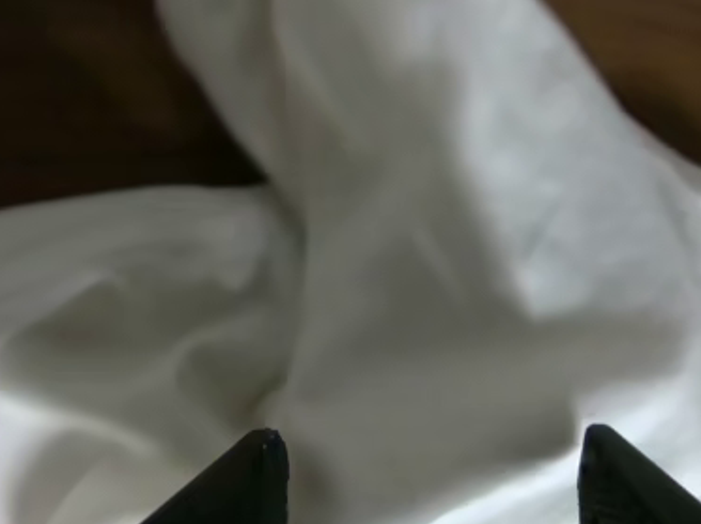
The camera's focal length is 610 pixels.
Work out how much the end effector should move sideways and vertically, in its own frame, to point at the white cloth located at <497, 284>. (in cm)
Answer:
1cm to the right; 2cm up.
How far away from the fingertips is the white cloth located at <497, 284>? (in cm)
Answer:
About 3cm.
